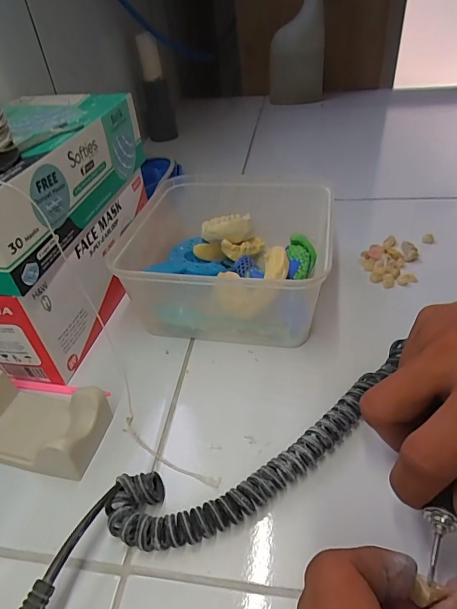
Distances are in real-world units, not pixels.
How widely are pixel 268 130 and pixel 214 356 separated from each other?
71.8cm

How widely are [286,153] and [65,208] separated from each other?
31.19 inches

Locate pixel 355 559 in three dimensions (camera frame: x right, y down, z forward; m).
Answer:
(0.048, 0.097, 0.151)

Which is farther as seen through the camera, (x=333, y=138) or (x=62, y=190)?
(x=333, y=138)

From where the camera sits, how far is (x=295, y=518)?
8.41 inches

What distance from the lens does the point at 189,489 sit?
230 millimetres

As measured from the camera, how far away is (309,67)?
0.732 metres

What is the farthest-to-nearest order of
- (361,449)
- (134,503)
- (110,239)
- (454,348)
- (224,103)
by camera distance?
(224,103)
(110,239)
(361,449)
(134,503)
(454,348)

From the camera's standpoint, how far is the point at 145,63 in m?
0.592

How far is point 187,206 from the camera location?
395 mm

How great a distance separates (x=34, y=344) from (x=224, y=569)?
0.180m

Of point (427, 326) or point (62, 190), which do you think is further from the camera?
point (62, 190)

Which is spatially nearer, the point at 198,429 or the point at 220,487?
the point at 220,487

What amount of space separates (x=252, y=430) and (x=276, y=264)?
125 millimetres

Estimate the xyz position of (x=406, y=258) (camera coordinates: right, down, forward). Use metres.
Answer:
(0.166, -0.043, 0.368)

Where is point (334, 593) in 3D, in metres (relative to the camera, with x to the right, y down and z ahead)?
(0.037, 0.100, 0.137)

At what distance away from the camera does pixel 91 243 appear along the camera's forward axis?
0.305 metres

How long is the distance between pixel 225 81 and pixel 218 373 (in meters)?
0.963

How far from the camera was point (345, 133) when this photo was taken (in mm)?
901

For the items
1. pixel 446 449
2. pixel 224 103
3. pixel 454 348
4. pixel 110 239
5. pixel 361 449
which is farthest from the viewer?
pixel 224 103

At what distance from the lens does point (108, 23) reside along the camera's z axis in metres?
0.539

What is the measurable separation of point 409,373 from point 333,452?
71mm

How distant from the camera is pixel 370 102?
2.647ft
